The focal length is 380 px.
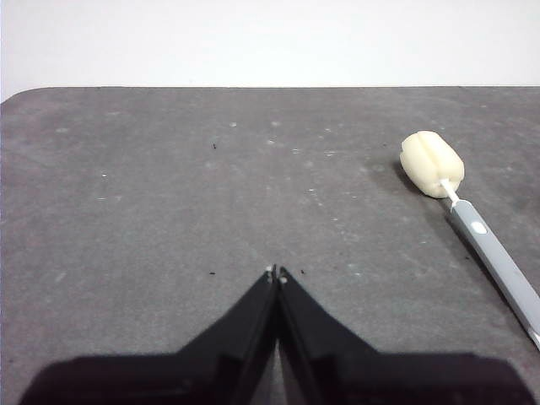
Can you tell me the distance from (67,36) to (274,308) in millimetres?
727

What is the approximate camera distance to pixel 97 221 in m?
0.36

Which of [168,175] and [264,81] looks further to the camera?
[264,81]

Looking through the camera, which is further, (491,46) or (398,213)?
(491,46)

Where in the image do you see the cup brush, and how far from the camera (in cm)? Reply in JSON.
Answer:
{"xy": [472, 223], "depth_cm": 34.1}

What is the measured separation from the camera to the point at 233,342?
8.3 centimetres

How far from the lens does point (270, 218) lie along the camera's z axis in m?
0.37

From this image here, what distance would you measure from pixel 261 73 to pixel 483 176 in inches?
17.53

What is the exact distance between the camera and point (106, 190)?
1.344 ft

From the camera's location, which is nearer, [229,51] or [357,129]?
[357,129]

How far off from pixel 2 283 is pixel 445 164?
409 mm

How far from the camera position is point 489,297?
11.59 inches

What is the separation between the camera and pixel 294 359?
91 mm

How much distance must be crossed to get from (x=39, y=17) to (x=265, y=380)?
2.468 feet

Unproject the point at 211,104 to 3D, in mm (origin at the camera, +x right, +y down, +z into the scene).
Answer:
(-111, -169, 655)

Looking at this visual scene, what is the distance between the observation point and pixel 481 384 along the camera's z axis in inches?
2.06

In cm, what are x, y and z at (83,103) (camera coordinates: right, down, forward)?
(-32.1, -16.6, 63.9)

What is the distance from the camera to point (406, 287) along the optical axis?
30.0 cm
